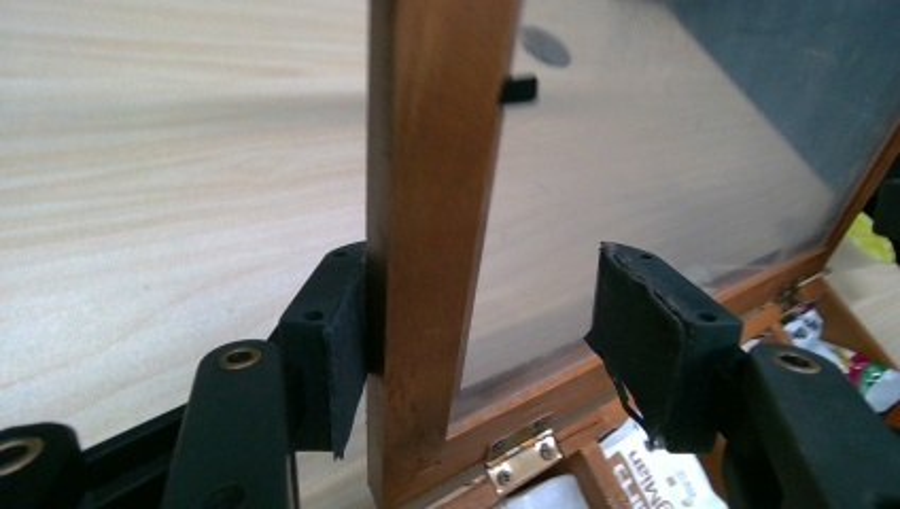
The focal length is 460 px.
Estimate the hinge at (516, 461)'s real width, not how big it looks in the image. [m] 0.012
